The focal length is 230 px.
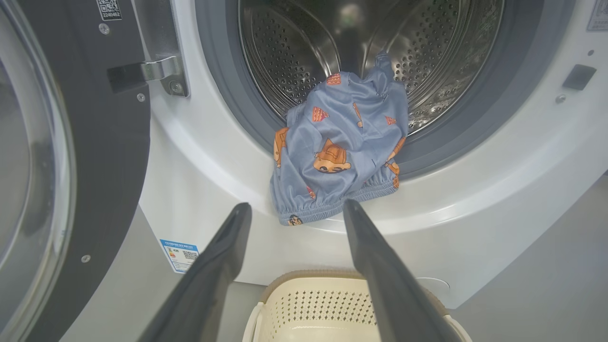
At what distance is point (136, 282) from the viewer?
423mm

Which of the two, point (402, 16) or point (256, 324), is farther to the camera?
point (402, 16)

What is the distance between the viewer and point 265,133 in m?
0.28

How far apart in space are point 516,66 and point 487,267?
293 millimetres

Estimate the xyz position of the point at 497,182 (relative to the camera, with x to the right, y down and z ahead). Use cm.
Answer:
(23.2, 2.0, 26.8)

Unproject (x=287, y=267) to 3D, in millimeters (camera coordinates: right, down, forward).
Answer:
(-23, 172, 391)

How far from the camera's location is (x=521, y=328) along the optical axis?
1.400ft

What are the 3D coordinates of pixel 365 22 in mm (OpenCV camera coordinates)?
(138, -306, 489)

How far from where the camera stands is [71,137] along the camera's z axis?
162mm

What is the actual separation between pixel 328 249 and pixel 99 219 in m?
0.28

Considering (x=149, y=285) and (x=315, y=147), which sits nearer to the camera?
(x=315, y=147)

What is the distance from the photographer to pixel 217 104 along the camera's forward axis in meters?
0.26

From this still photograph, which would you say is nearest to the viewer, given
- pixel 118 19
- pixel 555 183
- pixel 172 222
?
pixel 118 19

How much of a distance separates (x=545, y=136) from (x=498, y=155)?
4.6cm

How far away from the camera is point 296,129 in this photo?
261 millimetres

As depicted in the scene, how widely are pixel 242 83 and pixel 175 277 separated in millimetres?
407

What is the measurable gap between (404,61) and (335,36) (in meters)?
0.18

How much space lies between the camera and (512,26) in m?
0.22

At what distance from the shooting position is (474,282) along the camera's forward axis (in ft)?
1.21

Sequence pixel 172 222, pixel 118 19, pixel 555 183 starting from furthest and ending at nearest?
pixel 172 222 > pixel 555 183 > pixel 118 19

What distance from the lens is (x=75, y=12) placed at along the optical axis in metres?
0.14

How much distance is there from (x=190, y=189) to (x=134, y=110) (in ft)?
0.47
